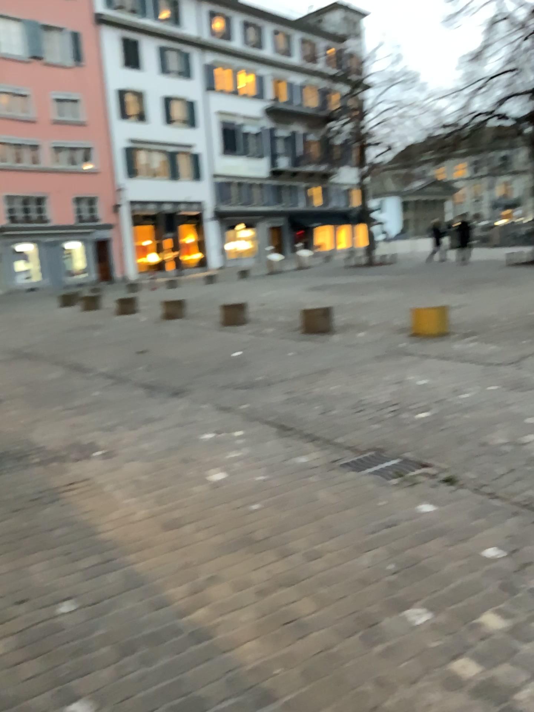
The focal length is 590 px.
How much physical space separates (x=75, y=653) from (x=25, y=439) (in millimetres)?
2820

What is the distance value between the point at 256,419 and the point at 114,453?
47.9 inches

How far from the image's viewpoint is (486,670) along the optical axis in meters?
1.93

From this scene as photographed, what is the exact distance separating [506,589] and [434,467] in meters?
1.42

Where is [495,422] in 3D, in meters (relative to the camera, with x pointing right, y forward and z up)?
(1.73, 4.48, -0.56)

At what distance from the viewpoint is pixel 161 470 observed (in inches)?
156

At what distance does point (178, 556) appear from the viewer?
281 cm

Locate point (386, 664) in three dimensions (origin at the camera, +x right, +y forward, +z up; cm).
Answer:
(40, 198, -105)

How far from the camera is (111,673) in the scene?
200cm

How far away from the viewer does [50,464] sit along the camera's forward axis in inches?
162

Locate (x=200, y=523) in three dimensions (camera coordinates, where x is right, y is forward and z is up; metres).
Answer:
(-0.35, 3.15, -0.92)

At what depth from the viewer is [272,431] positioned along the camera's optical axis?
4.72m

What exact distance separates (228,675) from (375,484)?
1.82 meters

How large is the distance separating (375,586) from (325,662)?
518 millimetres

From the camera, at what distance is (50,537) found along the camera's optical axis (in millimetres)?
3068

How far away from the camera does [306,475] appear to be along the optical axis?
3.77 m

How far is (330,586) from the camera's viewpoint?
247cm
